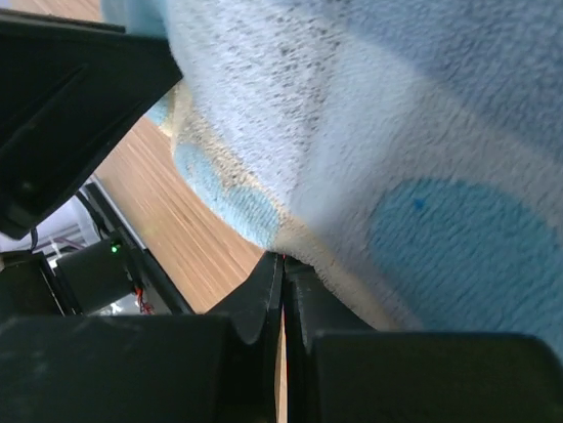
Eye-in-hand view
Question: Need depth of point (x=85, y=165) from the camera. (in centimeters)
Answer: 14.1 centimeters

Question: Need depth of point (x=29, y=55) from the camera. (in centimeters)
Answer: 12.1 centimeters

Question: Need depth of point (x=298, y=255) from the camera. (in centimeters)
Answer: 13.0 centimeters

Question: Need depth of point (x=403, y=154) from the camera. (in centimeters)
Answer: 9.4 centimeters

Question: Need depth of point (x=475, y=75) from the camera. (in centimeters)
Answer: 7.5 centimeters

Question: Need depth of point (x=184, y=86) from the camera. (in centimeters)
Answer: 15.2 centimeters

